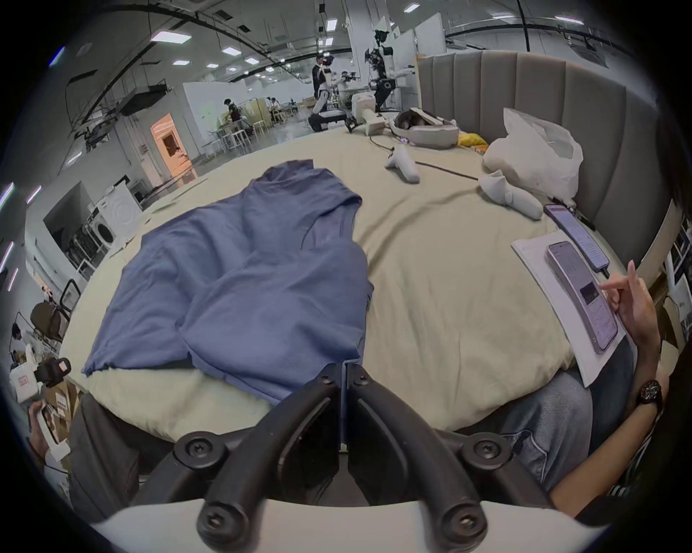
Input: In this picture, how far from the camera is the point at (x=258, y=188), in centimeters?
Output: 39.5
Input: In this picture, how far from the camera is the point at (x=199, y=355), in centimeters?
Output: 16.5
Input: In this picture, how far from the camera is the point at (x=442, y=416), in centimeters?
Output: 12.1
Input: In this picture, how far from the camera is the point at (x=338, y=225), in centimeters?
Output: 29.1
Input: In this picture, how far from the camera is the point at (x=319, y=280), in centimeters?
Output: 20.4
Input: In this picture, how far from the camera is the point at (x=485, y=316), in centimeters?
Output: 16.7
